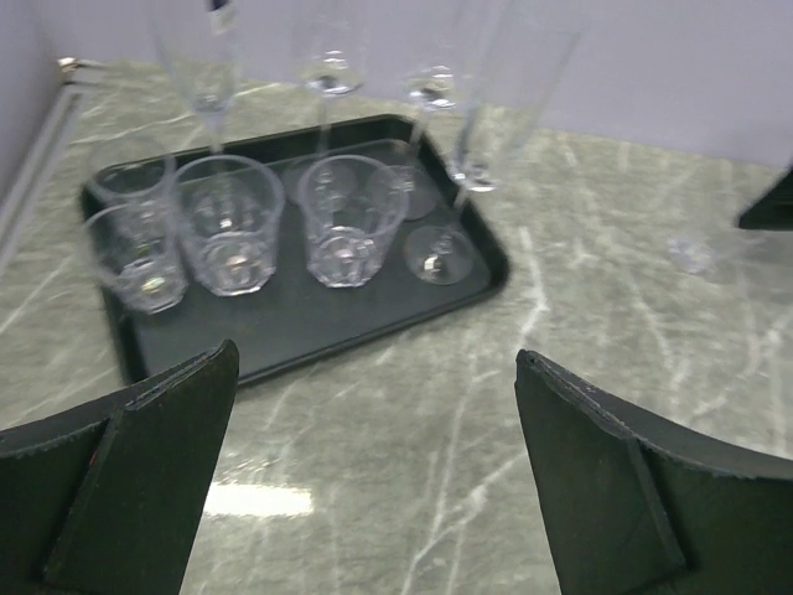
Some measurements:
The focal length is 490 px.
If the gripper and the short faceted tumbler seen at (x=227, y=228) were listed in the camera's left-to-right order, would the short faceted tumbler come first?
Yes

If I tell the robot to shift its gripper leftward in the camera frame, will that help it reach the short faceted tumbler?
Yes

